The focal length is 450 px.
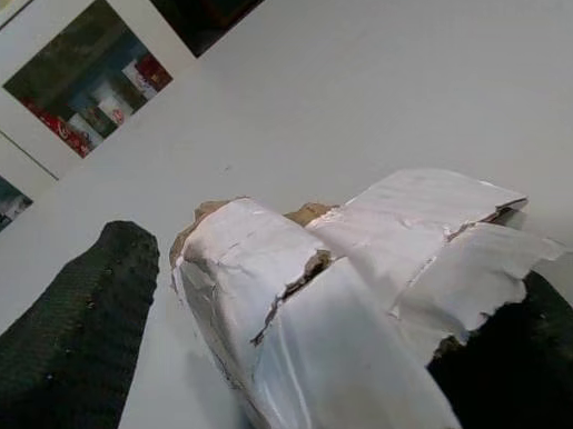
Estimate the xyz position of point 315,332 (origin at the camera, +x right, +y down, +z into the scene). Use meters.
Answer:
(0.004, 0.016, 0.063)

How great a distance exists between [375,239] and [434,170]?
0.033 metres

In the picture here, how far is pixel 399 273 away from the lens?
69mm

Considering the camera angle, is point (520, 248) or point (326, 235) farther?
point (326, 235)

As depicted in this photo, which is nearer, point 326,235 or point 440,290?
point 440,290

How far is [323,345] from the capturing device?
0.062m

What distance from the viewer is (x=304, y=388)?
0.199ft

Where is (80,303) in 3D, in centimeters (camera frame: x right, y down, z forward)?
(-3.0, 1.3, 6.5)

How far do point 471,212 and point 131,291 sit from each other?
6.3 cm

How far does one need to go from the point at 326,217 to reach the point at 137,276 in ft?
0.139

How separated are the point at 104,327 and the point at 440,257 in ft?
0.173

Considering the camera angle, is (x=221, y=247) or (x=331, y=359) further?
(x=221, y=247)

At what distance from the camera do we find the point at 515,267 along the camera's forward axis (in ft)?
0.212

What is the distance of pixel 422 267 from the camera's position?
0.068m

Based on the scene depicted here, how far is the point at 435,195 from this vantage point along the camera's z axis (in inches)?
3.56

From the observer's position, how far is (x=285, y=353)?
63 millimetres

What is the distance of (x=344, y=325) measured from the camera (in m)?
0.062

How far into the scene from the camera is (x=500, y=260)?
0.066 meters

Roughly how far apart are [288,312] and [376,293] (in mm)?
14

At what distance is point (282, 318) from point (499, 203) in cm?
4.7

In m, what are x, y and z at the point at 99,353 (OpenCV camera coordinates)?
(-0.029, 0.022, 0.068)
